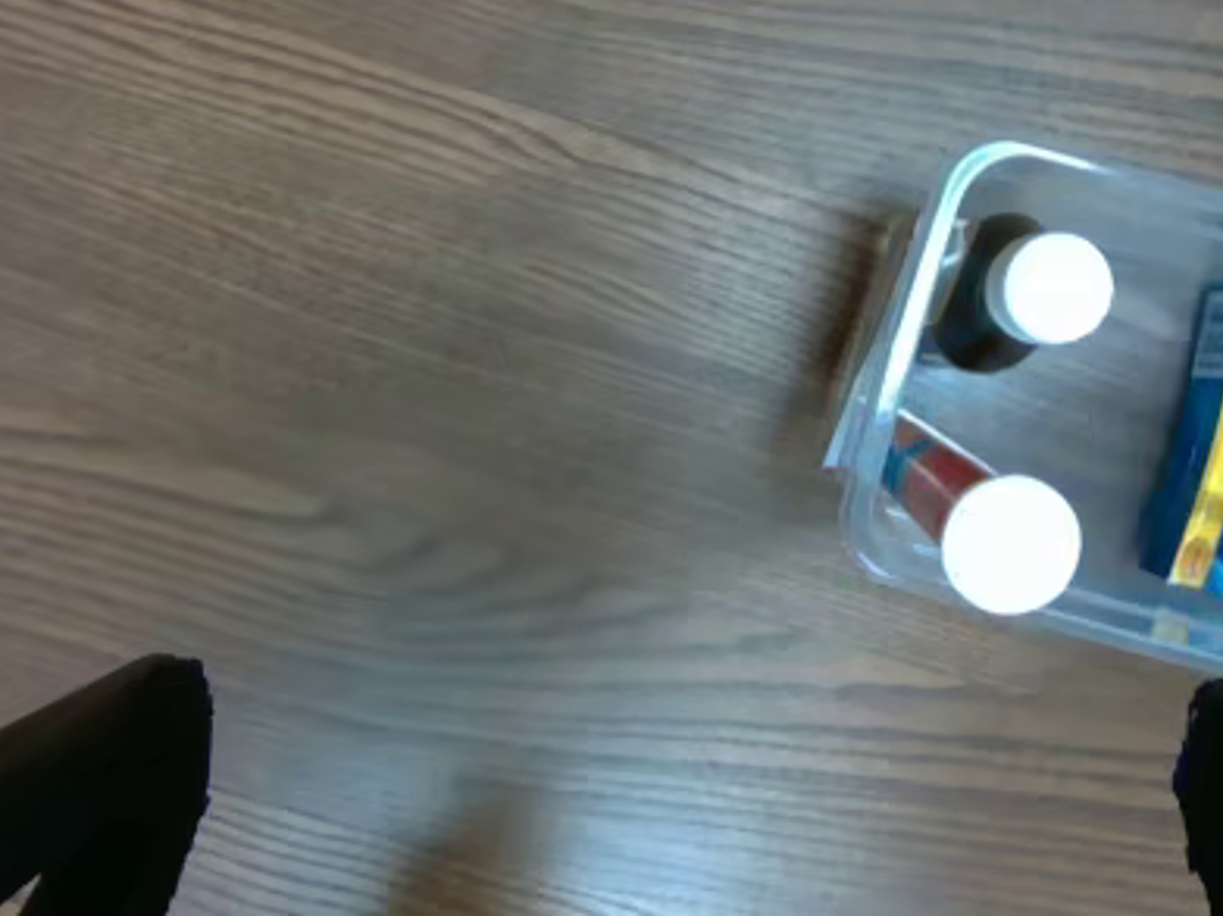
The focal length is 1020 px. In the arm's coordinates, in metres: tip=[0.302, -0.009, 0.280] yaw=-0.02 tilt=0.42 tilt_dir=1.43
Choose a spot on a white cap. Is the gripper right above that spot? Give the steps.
White cap: pixel (1011, 542)
Where the gripper would land: (646, 414)
Error right in the picture ≈ 0.087 m
Error up in the picture ≈ -0.016 m
Picture right, in the arm's axes = (cos(yaw), sin(yaw)) = (cos(-0.02), sin(-0.02)) = (1.000, -0.020)
Picture up, in the arm's axes = (-sin(yaw), cos(yaw)) = (0.020, 1.000)
Move = error right × picture right + error up × picture up = 0.087 × (1.000, -0.020) + (-0.016) × (0.020, 1.000) = (0.087, -0.018) m
Goal = tip + move = (0.302, -0.009) + (0.087, -0.018) = (0.389, -0.027) m
Distance to move = √(0.087² + (-0.018)²) = 0.089 m
Lined up (within 0.02 m)? 0.089 ≥ 0.02, so no
